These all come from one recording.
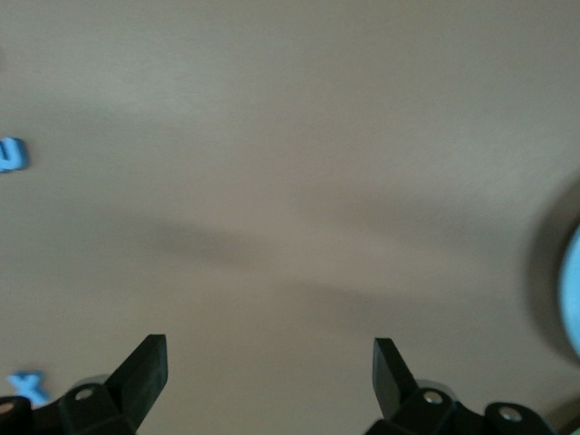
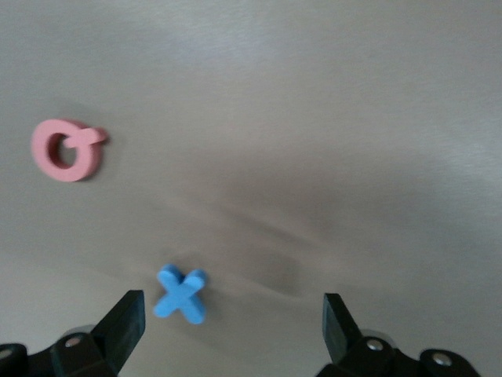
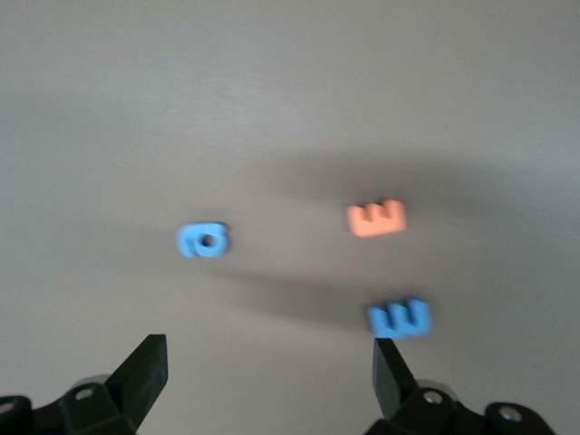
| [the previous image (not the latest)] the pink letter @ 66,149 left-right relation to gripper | left |
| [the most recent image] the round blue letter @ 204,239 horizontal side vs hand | left |
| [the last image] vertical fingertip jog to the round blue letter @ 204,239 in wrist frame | up: 0.041 meters |
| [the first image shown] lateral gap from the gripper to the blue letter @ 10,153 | left: 0.214 meters |
